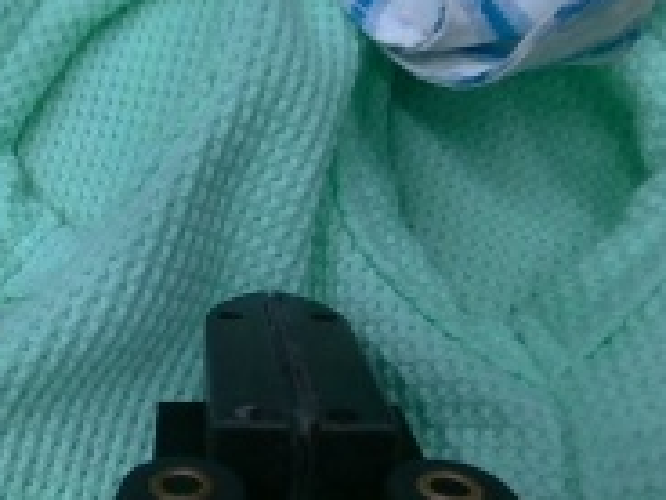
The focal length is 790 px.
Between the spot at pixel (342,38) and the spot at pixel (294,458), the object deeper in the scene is the spot at pixel (342,38).
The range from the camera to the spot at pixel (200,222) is 0.10 m.
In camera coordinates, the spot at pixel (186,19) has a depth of 0.13 m.
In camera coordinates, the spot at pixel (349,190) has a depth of 0.10 m.
